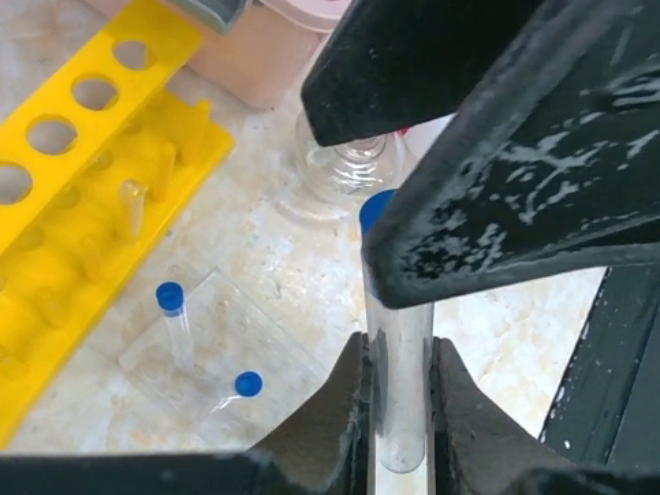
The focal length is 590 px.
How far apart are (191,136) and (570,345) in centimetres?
33.8

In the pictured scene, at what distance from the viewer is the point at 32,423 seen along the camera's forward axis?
343mm

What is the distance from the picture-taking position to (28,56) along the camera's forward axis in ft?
1.339

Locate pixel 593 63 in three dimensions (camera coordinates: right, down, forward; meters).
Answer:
(0.027, -0.019, 0.058)

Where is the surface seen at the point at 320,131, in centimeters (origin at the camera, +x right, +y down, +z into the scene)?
(-0.1, -2.2, 11.4)

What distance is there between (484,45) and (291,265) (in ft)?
1.049

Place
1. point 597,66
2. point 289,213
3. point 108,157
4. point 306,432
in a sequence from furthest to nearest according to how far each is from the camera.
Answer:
point 289,213 → point 108,157 → point 306,432 → point 597,66

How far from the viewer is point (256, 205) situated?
1.397 feet

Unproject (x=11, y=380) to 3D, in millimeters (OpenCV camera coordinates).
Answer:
(-169, 72, 334)

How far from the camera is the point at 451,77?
111mm

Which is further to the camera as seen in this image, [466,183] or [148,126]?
[148,126]

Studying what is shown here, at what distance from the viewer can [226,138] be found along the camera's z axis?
41.8cm

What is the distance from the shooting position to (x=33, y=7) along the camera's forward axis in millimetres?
420

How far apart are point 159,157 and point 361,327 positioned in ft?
0.575

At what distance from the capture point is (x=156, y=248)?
15.52 inches

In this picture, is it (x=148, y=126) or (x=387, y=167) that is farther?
(x=387, y=167)

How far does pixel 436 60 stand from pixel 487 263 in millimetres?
50

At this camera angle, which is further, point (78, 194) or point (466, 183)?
point (78, 194)

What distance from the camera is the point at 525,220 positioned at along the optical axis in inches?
2.80

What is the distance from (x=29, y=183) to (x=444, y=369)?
10.36 inches

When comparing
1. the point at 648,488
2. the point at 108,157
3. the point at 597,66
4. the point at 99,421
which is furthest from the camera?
the point at 108,157

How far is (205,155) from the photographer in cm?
41.0

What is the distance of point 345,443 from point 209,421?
31.0 centimetres
